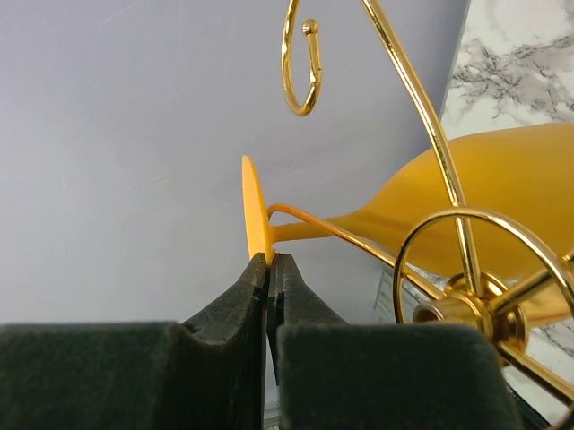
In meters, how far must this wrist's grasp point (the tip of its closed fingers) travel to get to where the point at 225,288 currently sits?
0.439

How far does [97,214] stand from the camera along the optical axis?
0.459 metres

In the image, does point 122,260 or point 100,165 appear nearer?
point 100,165

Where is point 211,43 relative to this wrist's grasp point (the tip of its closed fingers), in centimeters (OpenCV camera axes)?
(-8.6, -22.6, 27.1)

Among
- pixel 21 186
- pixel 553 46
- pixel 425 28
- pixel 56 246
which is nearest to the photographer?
pixel 553 46

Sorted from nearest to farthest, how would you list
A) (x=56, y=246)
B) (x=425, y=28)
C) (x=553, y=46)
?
(x=553, y=46) < (x=56, y=246) < (x=425, y=28)

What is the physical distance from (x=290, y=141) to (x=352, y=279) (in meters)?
0.294

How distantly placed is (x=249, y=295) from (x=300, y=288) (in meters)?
0.015

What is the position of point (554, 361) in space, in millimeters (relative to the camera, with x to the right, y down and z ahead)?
(288, 157, 377)

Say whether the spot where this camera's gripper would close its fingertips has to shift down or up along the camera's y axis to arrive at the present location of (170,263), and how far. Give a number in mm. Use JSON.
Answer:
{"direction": "down", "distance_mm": 51}

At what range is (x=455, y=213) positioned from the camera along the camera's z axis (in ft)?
0.299

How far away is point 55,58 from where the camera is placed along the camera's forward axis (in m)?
0.379

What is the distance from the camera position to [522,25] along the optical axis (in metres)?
0.391

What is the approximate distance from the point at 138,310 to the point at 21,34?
1.242 feet

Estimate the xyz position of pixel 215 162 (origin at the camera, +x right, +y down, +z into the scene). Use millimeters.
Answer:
(-99, -73, 479)

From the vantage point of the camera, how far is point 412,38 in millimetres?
490

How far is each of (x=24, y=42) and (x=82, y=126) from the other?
0.095 meters

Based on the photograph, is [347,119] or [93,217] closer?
[93,217]

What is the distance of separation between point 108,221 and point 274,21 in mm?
335

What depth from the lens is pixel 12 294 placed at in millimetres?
470

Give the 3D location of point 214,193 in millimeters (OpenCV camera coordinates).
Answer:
(-104, -32, 497)

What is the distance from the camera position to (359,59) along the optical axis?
0.482m

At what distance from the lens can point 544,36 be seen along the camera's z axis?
37.0cm

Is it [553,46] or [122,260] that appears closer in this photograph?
[553,46]

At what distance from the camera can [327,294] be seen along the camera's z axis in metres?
0.648

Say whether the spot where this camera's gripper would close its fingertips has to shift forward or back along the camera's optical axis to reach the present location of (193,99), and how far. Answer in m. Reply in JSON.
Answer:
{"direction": "forward", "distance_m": 0.289}

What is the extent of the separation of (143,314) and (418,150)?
50.5cm
